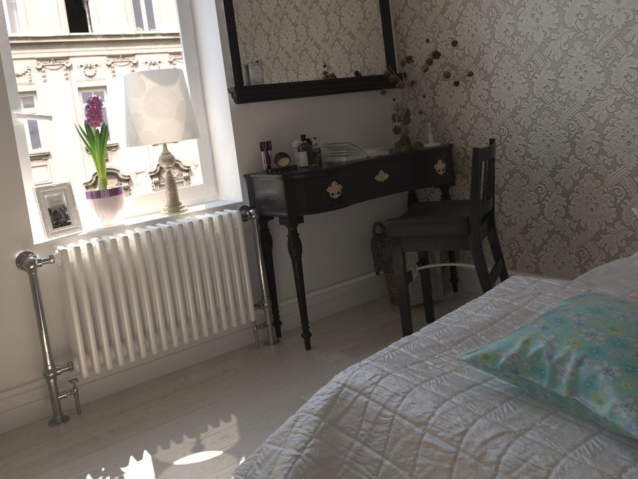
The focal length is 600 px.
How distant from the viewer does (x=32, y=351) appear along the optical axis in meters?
2.44

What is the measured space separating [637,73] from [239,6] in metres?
1.77

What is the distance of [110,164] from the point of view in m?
2.79

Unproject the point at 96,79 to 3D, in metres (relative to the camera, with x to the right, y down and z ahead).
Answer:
(-1.02, -0.73, 2.71)

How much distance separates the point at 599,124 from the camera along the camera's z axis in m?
2.57

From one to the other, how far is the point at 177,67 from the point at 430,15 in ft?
4.49

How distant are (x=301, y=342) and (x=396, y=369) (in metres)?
1.68

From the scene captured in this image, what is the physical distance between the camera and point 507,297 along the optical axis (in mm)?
1533

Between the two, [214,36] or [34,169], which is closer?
[34,169]

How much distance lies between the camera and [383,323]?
306cm

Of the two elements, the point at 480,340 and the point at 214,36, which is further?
the point at 214,36

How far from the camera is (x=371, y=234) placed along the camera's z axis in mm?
3423

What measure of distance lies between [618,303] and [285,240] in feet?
6.81

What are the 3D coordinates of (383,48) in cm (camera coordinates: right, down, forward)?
(37, -108, 335)

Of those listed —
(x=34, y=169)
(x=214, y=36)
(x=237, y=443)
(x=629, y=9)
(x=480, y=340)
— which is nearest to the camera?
(x=480, y=340)

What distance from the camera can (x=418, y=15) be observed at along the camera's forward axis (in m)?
3.22

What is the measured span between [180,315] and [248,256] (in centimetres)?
49

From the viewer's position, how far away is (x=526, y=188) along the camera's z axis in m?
2.94

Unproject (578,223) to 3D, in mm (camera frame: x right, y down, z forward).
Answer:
(1175, -77, 2761)

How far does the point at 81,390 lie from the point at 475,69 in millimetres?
2355

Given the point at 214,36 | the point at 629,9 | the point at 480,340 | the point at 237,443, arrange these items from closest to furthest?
the point at 480,340 < the point at 237,443 < the point at 629,9 < the point at 214,36

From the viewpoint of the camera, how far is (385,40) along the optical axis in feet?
11.0

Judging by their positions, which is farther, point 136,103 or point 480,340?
point 136,103
